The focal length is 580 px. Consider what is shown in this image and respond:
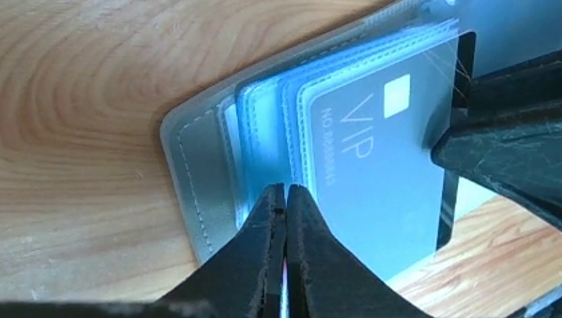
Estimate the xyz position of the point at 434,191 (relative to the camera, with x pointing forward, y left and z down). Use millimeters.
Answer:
(183, -49, 10)

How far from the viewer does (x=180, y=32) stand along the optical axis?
0.384ft

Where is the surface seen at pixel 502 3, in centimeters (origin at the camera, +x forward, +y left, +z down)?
(17.5, -6.9, -4.8)

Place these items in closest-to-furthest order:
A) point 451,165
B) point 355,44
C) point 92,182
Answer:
point 92,182 < point 355,44 < point 451,165

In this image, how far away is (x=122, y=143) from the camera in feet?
0.40

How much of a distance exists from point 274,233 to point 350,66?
0.05 metres

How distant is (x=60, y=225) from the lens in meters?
0.12

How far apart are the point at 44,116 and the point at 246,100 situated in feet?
0.14

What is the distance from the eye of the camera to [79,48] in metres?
0.11

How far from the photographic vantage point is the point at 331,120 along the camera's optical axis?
0.14 meters

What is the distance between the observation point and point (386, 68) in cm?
14.4

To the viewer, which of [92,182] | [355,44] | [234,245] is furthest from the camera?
[355,44]

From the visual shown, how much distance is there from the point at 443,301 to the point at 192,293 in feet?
0.72

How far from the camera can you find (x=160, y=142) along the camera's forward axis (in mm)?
128

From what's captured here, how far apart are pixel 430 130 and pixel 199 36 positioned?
78mm

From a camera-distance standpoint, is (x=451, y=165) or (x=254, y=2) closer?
(x=254, y=2)

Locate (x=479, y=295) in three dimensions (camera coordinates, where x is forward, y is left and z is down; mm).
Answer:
(303, -104, 71)

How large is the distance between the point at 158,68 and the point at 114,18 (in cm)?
1.5

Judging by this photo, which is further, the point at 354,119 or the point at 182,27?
the point at 354,119

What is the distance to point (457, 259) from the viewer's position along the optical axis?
0.26 metres

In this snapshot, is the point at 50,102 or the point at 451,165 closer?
the point at 50,102

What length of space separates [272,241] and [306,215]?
0.01 m

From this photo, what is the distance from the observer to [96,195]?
0.12 meters
